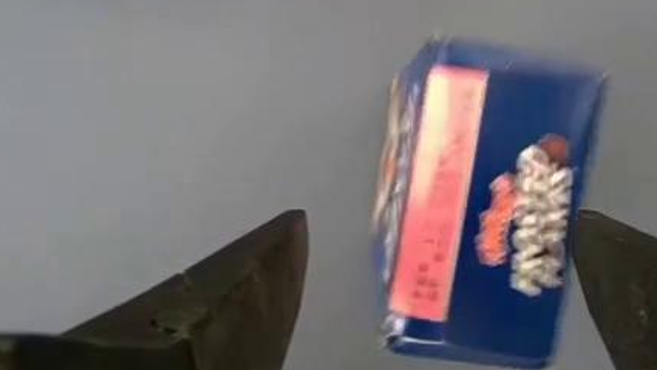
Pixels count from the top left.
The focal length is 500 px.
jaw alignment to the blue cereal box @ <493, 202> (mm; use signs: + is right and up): +11, +6
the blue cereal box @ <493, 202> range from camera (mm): 110
